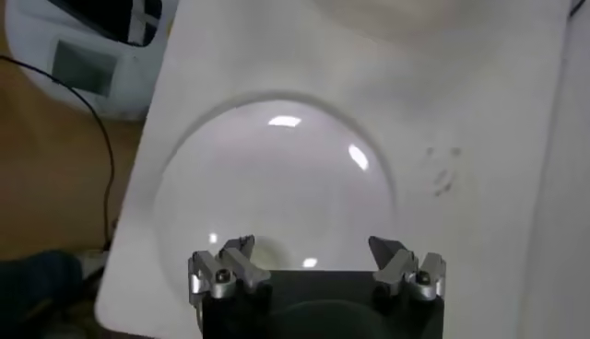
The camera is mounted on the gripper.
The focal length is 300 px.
the spot at pixel (263, 181) depth (from camera) = 0.42 m
the spot at pixel (306, 92) distance from viewpoint = 0.44 m
straight-line distance the spot at pixel (387, 113) to the spot at pixel (456, 134) = 0.11 m
farther of the spot at pixel (88, 72) and the spot at pixel (30, 189) = The spot at pixel (30, 189)
